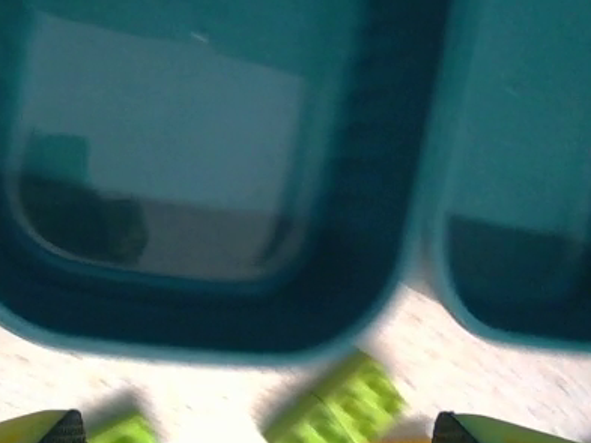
the small green brick at (360, 394) est. width: 3.1 cm
depth of the small green brick at (360, 394): 27.3 cm
